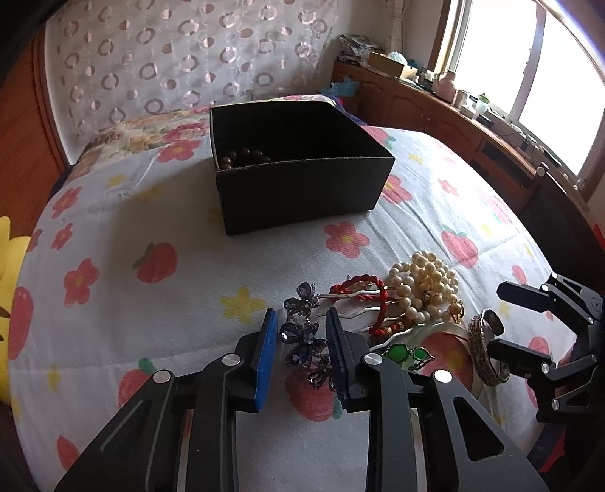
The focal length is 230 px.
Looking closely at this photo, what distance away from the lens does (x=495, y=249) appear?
200mm

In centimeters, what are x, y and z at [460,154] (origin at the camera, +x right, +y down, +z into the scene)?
(91.0, -59.1, 101.5)

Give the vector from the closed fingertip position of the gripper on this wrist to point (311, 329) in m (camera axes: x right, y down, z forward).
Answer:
(0.005, 0.003, -0.010)

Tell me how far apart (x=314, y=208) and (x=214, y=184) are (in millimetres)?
99

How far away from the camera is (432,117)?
107.9 centimetres

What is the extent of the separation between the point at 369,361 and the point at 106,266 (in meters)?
0.189

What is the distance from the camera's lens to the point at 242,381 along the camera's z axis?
7.2cm

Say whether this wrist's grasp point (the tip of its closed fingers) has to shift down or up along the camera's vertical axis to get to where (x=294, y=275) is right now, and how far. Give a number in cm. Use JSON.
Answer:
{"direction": "up", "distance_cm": 2.3}

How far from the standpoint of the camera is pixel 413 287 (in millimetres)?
140

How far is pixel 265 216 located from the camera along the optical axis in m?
0.159

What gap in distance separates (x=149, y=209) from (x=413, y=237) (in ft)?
0.772

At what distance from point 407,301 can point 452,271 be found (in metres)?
0.065

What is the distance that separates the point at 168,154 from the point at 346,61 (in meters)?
2.135

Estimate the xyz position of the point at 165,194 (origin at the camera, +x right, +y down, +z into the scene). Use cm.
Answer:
(-12.8, -5.8, 18.5)

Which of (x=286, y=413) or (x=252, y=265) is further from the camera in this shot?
(x=252, y=265)

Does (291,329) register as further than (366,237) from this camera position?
No

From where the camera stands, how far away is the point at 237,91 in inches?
60.15

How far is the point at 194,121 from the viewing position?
34.79 inches

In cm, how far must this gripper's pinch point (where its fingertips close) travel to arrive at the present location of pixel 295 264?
4.0

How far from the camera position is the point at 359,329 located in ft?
0.438

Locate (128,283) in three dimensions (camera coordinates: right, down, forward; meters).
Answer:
(-0.123, 0.018, 0.130)

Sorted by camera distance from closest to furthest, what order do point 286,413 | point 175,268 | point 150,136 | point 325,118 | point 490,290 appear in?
1. point 286,413
2. point 175,268
3. point 490,290
4. point 325,118
5. point 150,136

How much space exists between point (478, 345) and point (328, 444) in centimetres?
11.2

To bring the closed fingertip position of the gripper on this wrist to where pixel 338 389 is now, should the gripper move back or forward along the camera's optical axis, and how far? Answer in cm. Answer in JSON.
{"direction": "back", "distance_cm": 5.6}

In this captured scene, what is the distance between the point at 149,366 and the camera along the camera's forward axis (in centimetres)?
10.3

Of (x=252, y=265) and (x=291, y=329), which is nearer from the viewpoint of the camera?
(x=291, y=329)

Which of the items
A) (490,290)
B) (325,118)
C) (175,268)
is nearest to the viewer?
(175,268)
